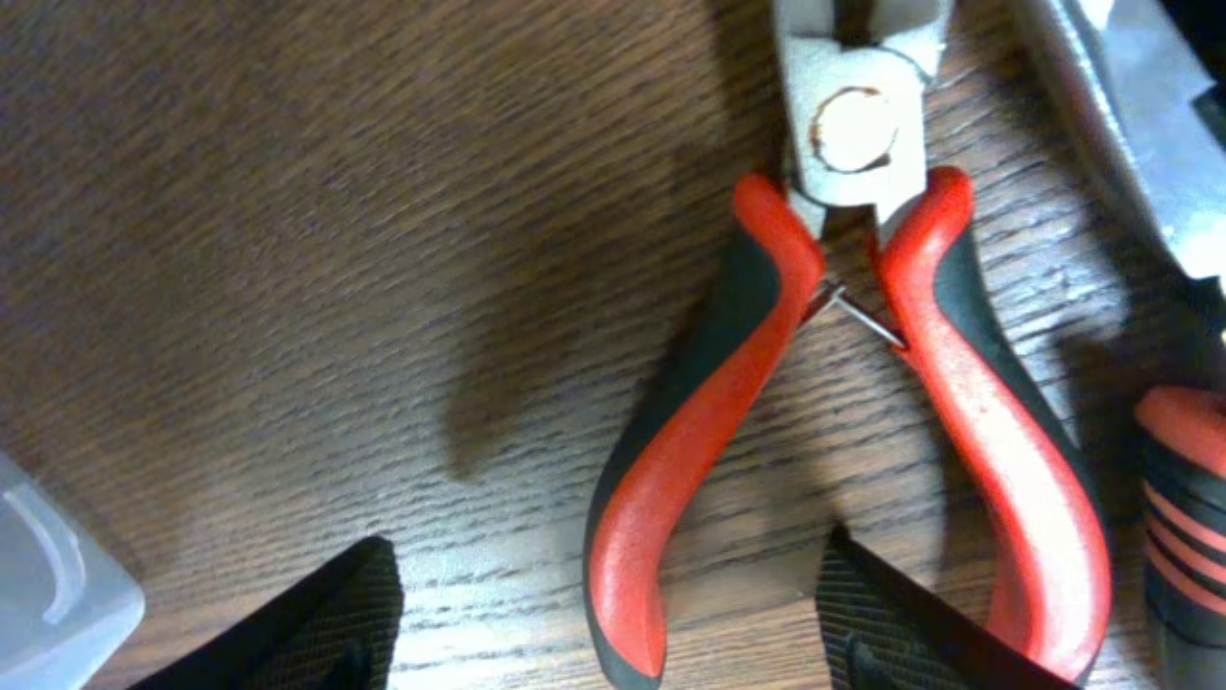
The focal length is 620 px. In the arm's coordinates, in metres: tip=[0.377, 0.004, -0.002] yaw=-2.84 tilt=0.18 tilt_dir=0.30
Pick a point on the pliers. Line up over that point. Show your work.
Pliers: at (853, 85)
Going straight down, the gripper lands at: (606, 570)
Offset right in the image ≈ 0.025 m
Offset up in the image ≈ 0.069 m
Image right, in the arm's axes = (cos(yaw), sin(yaw)) = (cos(-2.84), sin(-2.84)) = (-0.955, -0.297)
Image up, in the arm's axes = (-sin(yaw), cos(yaw)) = (0.297, -0.955)
Move = offset right × image right + offset up × image up = 0.025 × (-0.955, -0.297) + 0.069 × (0.297, -0.955) = (-0.003, -0.073) m
New position = tip + move = (0.377, 0.004) + (-0.003, -0.073) = (0.374, -0.069) m
Distance to move = √((-0.003)² + (-0.073)²) = 0.073 m
Already lined up (within 0.02 m)? 0.073 ≥ 0.02, so no
